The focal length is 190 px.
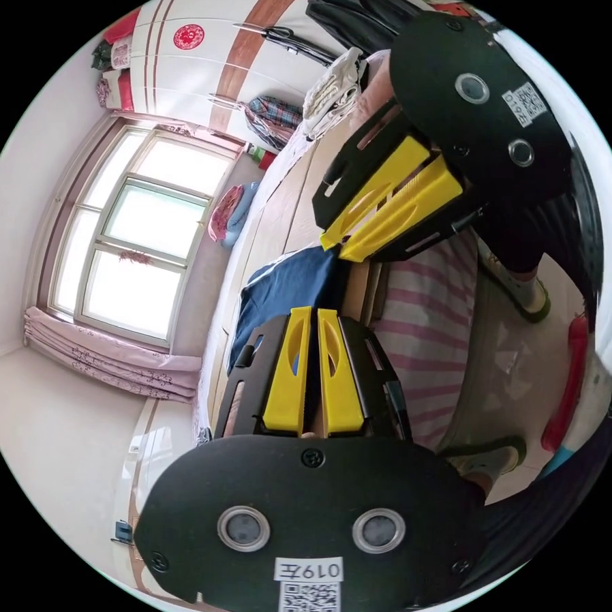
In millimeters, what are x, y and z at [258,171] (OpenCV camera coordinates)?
(-700, -1989, 2391)

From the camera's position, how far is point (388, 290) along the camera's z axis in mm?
210

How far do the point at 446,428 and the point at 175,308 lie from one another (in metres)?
2.74

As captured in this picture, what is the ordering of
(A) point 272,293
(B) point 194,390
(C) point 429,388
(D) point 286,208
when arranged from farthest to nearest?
(B) point 194,390 → (D) point 286,208 → (A) point 272,293 → (C) point 429,388

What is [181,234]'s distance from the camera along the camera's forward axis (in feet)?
7.40

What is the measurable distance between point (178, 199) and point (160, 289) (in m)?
1.33

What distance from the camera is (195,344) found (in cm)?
214.9

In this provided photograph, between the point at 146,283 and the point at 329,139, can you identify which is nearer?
the point at 329,139

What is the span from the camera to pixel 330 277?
0.21 metres

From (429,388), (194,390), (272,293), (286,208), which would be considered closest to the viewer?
(429,388)

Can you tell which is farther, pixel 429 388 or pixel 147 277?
pixel 147 277

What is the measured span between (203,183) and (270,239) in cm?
278.2

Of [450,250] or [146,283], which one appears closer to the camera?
[450,250]

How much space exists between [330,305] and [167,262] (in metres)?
2.80

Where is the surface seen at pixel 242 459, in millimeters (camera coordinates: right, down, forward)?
(-19, 45, 44)

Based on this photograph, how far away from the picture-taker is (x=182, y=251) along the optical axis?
2.28 m

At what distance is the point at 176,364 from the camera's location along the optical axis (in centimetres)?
191.5

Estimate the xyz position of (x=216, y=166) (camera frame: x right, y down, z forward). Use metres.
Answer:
(-1.430, -2.226, 2.399)

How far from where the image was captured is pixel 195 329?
7.080 ft

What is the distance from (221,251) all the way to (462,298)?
250.9 centimetres

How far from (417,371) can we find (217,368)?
995 millimetres

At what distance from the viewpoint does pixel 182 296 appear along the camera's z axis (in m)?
2.08

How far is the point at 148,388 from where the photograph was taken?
5.412 feet
